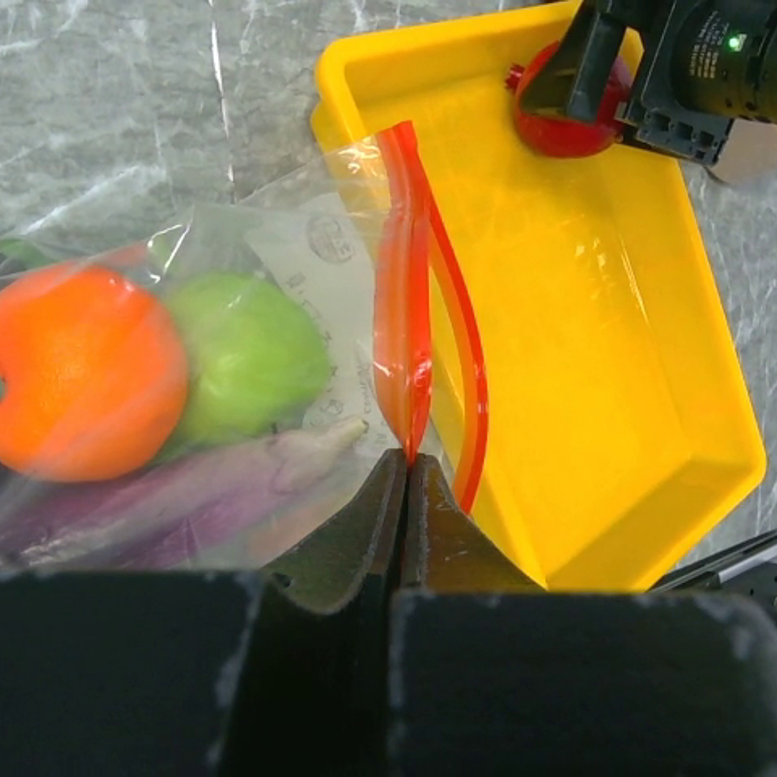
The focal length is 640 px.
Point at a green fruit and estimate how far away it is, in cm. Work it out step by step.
Pixel: (259, 368)
Endpoints: (245, 276), (252, 436)
Size in the image = √((252 - 245)² + (436 - 276)²) = 160 px
Actual size ≈ 6.8 cm
Depth = focal length × actual size / size in the image = 640 × 6.8 / 160 = 27.2 cm
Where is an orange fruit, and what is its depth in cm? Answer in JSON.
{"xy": [73, 384], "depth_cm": 22.2}
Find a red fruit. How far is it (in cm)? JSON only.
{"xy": [565, 138], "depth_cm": 41.6}
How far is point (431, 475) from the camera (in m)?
0.125
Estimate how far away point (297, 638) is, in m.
0.043
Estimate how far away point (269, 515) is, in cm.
23.9
